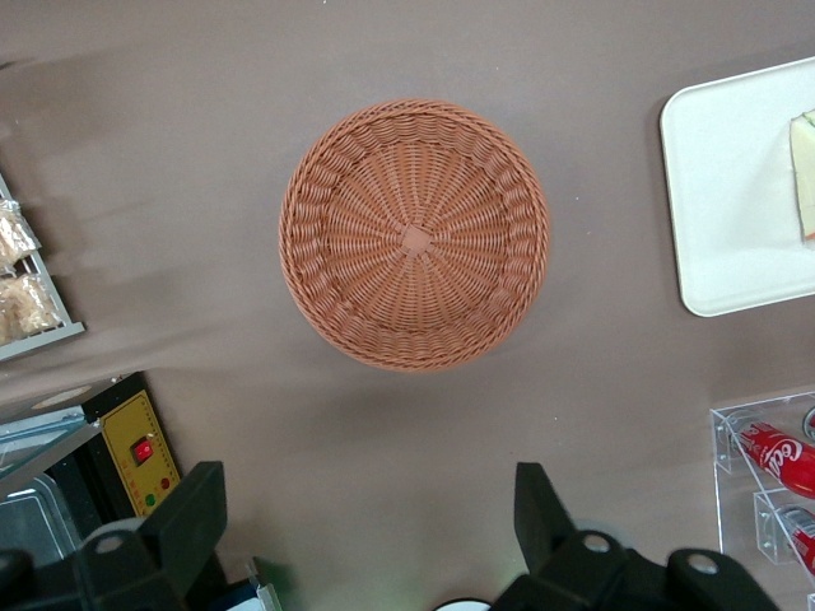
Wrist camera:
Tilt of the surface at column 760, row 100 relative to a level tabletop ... 1 degree
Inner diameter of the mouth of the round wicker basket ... 10.7 inches
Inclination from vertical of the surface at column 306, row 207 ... 33 degrees
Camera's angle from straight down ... 11 degrees
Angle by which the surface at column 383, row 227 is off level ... 3 degrees
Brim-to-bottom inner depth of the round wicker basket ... 1.7 inches
